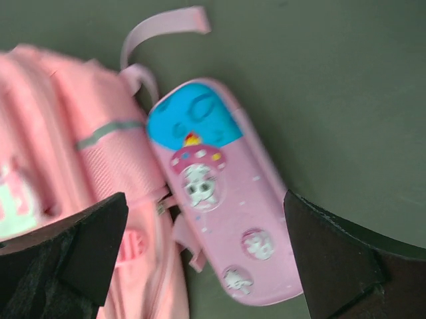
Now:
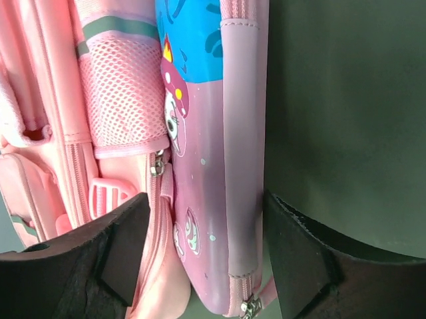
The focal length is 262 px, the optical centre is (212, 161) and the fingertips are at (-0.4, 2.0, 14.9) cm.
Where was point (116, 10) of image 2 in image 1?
[116, 118]
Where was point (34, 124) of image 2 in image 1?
[46, 205]
